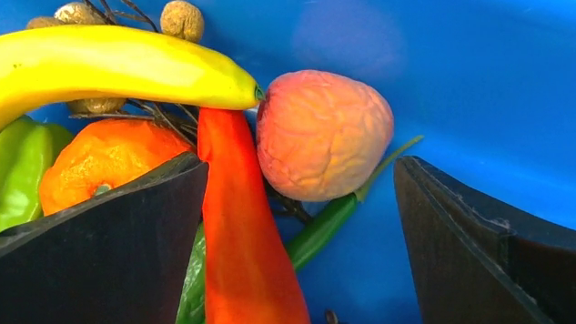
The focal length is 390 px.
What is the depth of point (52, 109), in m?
0.207
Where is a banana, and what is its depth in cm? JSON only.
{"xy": [77, 69], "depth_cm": 16.1}
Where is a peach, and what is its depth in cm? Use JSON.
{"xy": [323, 136], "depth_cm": 16.3}
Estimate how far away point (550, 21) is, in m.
0.124
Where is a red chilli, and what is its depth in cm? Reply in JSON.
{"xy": [241, 260], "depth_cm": 15.8}
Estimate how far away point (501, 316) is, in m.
0.070
